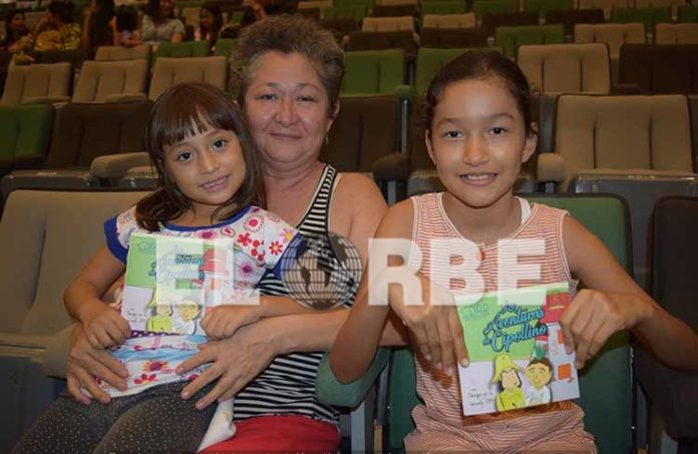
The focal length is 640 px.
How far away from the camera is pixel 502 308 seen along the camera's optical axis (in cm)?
106

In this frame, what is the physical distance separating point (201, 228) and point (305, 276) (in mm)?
259

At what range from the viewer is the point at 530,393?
1.06m

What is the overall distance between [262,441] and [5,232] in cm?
109

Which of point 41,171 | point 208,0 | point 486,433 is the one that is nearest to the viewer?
point 486,433

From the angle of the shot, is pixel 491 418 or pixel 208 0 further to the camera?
pixel 208 0

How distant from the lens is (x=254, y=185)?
1.47 meters

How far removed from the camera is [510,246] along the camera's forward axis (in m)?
1.33

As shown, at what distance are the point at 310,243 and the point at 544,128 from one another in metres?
2.20

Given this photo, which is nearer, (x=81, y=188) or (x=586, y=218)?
(x=586, y=218)

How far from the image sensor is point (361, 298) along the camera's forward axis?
120 centimetres

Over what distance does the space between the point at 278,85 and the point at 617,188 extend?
49.9 inches

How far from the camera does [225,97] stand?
1.47m

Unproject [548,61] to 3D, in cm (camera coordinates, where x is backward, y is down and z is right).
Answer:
(-456, -117, 141)

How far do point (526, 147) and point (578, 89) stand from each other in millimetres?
3502

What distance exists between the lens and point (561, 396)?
1083 millimetres

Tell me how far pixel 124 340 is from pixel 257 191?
433mm

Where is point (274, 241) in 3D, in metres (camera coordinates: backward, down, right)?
(-1.41, 0.03, -0.16)

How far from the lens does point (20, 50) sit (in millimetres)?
8625

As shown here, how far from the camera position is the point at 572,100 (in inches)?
123

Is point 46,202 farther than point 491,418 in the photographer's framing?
Yes

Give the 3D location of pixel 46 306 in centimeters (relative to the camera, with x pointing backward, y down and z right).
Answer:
(-178, 22, -84)

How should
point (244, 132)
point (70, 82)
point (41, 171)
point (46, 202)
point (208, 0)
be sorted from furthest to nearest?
point (208, 0), point (70, 82), point (41, 171), point (46, 202), point (244, 132)
